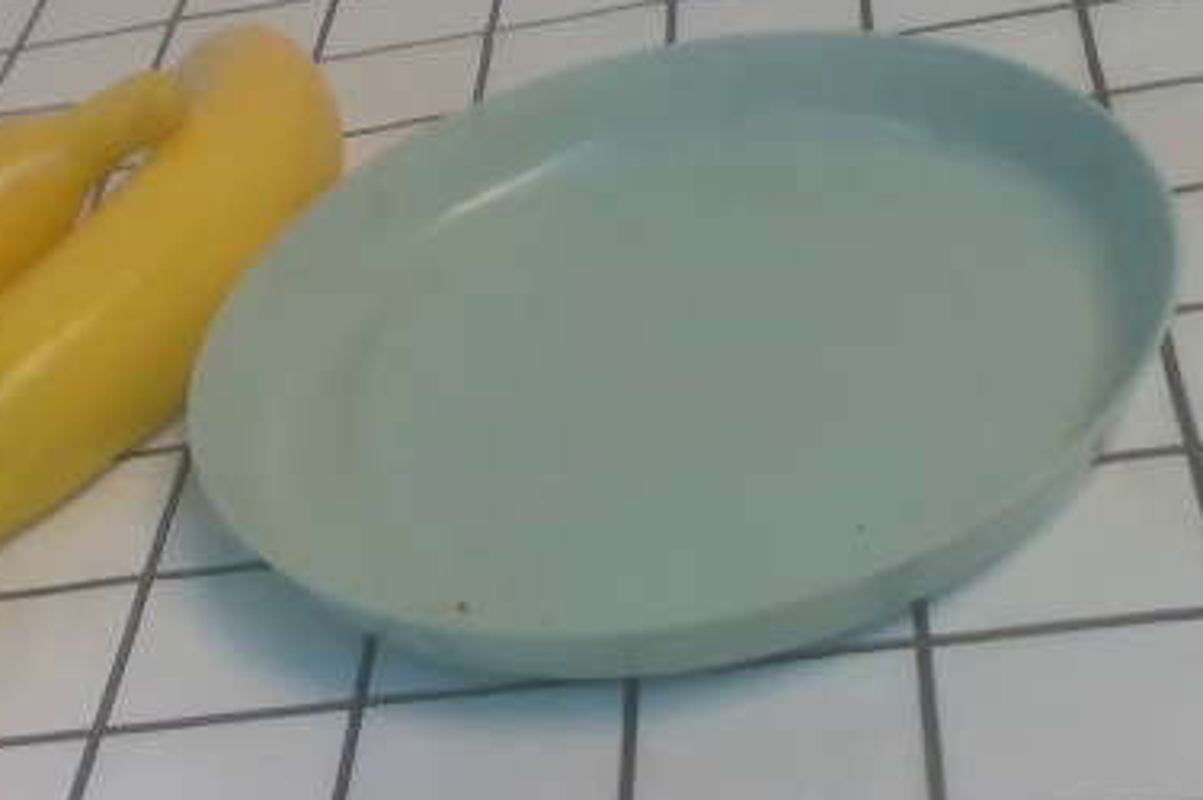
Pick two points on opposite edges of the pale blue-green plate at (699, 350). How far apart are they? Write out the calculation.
Real size ≈ 18.3 cm
Opposite edges: (203, 478), (1171, 236)
Size in pixels = √((1171 - 203)² + (478 - 236)²) = 998 px
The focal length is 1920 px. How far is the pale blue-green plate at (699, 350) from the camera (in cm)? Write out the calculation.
Distance from the camera = focal length · real size / size in pixels = 1920 · 18.3 / 998 = 35.2 cm
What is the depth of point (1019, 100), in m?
0.40
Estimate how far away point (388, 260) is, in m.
0.42
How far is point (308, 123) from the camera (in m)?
0.42
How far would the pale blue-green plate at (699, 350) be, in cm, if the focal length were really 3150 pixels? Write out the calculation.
Distance from the camera = focal length · real size / size in pixels = 3150 · 18.3 / 998 = 57.8 cm
